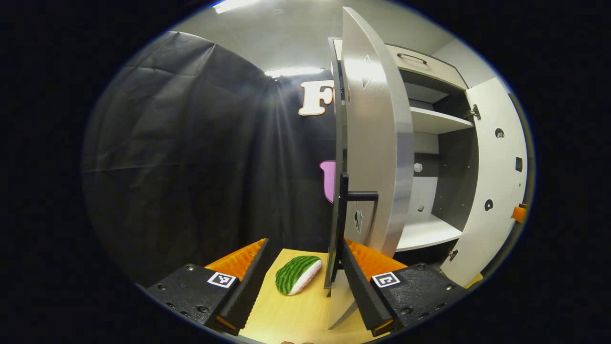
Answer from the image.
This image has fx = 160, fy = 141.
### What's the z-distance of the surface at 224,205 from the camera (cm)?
around 59.1 cm

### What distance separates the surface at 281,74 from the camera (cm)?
around 98.3 cm

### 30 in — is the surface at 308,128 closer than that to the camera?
no

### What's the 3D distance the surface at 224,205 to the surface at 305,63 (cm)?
around 125.8 cm

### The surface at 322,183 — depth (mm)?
around 1050 mm

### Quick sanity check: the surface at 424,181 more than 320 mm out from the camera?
yes

